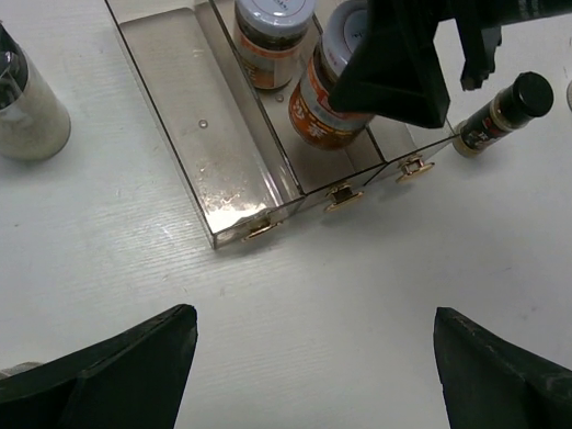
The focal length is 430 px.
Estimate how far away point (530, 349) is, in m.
0.460
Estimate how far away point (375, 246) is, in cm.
42.8
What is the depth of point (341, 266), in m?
0.417
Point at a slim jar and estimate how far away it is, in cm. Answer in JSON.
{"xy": [269, 26], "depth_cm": 32.4}
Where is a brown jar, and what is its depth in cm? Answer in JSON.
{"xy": [328, 128], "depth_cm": 31.8}
